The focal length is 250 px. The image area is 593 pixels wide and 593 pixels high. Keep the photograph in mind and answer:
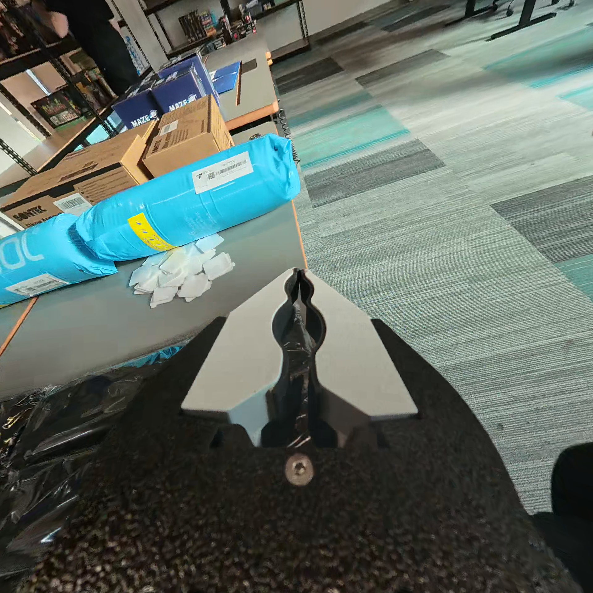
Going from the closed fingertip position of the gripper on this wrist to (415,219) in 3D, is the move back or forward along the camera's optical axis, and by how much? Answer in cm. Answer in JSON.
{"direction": "forward", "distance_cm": 129.1}

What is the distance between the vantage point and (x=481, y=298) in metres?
1.076

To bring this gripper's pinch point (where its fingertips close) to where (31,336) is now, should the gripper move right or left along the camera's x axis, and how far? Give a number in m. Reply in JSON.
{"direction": "left", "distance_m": 0.496}

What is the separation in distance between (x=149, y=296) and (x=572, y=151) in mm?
2234

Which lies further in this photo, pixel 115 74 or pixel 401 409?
pixel 115 74

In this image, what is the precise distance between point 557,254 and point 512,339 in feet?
1.633

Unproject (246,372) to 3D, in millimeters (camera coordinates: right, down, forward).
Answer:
(-15, 23, 74)

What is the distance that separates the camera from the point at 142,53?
4232 millimetres

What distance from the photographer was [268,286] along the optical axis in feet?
0.378

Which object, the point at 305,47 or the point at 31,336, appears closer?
the point at 31,336

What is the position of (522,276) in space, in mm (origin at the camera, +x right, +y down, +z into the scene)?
(986, -88, 1087)

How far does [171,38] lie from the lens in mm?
4545

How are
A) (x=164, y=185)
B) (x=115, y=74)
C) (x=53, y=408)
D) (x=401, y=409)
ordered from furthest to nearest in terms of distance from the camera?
(x=115, y=74), (x=164, y=185), (x=53, y=408), (x=401, y=409)

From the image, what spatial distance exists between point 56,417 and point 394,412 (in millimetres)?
420

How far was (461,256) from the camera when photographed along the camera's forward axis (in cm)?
122.6

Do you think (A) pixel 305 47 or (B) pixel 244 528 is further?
(A) pixel 305 47

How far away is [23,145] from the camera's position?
2361mm

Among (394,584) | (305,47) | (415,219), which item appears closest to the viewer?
(394,584)

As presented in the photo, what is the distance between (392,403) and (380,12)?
23.409 ft

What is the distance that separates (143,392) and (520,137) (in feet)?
7.827

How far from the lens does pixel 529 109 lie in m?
1.746

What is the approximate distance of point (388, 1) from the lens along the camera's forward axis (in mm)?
4520

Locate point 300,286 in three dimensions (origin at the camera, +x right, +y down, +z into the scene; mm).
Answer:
(2, -5, 132)

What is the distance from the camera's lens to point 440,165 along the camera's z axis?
1658 millimetres

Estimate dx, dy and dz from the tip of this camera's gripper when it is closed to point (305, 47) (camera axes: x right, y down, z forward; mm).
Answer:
(160, -4368, 4226)

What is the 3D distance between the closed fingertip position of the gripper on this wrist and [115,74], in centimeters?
358.8

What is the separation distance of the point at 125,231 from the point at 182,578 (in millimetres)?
494
